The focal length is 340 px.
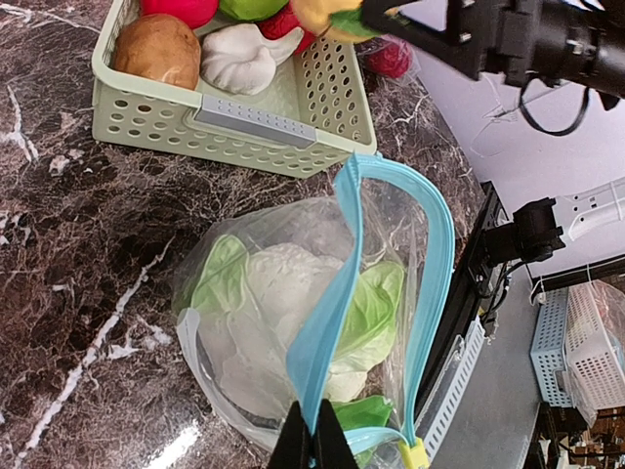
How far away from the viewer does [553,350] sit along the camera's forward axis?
0.541m

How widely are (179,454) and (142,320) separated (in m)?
0.094

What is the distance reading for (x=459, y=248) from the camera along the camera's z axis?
47.6 cm

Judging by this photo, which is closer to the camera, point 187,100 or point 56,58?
point 187,100

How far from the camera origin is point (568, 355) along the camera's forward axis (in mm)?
511

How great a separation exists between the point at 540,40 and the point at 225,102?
0.644 feet

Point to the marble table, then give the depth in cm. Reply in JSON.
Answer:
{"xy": [59, 244], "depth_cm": 17.2}

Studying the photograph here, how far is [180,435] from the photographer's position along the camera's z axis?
7.28 inches

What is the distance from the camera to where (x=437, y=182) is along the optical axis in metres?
0.485

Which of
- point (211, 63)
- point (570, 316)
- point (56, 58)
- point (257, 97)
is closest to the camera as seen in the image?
point (56, 58)

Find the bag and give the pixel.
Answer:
(293,293)

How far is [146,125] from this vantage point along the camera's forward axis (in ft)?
0.628

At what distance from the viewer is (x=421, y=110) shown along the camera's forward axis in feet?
1.738

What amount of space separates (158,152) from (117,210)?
5.6cm

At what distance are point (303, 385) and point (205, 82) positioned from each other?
0.897 feet

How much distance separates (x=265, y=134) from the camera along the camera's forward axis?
0.199 metres

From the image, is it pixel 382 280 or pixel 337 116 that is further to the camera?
pixel 337 116

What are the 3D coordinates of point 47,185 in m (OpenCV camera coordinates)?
(-0.169, -0.033, 0.174)

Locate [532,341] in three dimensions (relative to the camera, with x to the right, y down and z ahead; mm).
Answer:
(521, 240, 615)
